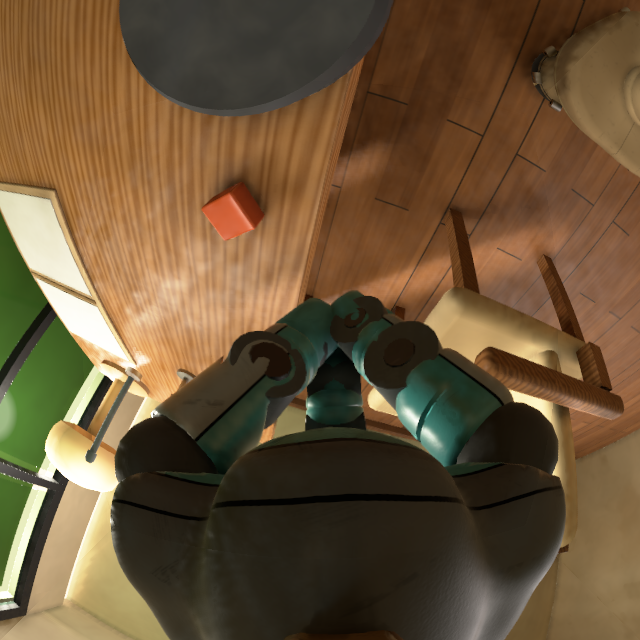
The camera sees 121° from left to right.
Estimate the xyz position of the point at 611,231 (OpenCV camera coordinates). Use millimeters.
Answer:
(1156, -351, 770)

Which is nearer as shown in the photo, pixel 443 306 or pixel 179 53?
pixel 179 53

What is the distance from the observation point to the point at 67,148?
28.9cm

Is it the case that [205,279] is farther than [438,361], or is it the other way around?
[205,279]

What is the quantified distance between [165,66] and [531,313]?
155.2 centimetres

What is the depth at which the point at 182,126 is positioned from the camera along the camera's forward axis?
25.8 cm

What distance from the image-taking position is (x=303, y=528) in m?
0.025

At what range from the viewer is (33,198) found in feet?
1.196

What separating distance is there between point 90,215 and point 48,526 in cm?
186.8

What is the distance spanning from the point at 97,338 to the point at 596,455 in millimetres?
4292

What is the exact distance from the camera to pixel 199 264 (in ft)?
1.375

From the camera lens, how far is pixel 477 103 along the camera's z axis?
2.194ft

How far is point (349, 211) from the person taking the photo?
43.28 inches

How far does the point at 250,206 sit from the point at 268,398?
10.99 inches

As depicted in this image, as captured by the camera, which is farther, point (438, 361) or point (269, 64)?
point (269, 64)

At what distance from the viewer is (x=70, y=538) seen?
1.235 meters

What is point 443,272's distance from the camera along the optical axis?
1195 millimetres

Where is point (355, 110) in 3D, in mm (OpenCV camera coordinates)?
(112, -664, 800)

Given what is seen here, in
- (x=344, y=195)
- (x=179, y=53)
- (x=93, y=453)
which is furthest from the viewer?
(x=344, y=195)

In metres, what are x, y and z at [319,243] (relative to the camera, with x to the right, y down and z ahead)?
(-0.002, -0.322, 1.250)

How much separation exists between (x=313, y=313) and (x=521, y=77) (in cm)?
103.3

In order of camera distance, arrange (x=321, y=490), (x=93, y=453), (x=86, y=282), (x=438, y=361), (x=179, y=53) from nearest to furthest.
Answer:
(x=321, y=490)
(x=438, y=361)
(x=179, y=53)
(x=93, y=453)
(x=86, y=282)

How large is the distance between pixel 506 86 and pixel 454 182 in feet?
1.281
